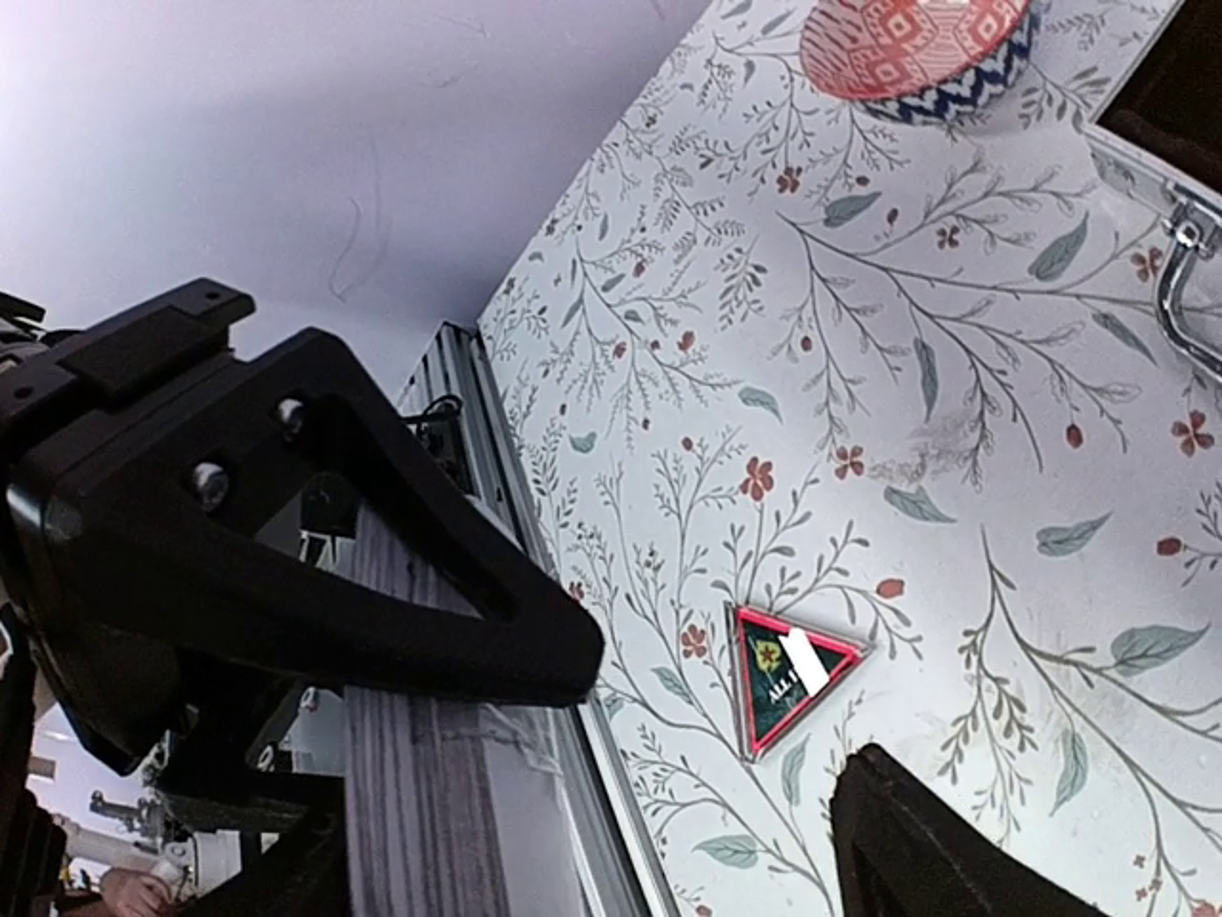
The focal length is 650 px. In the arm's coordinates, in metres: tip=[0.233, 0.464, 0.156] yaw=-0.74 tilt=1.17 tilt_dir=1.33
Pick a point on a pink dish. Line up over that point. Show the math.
Pink dish: at (867, 48)
Going straight down, the gripper lands at: (622, 789)
Offset right in the image: about 0.063 m
Offset up in the image: about 0.297 m
Image right, in the arm's axes = (cos(yaw), sin(yaw)) = (cos(-0.74), sin(-0.74)) = (0.738, -0.674)
Image up, in the arm's axes = (-sin(yaw), cos(yaw)) = (0.674, 0.738)
Move = offset right * image right + offset up * image up = 0.063 * (0.738, -0.674) + 0.297 * (0.674, 0.738) = (0.247, 0.177) m
New position = tip + move = (0.233, 0.464) + (0.247, 0.177) = (0.480, 0.641) m
Length of the move = sqrt(0.247^2 + 0.177^2) = 0.304 m
Already lined up (within 0.02 m)? 0.304 >= 0.02, so no
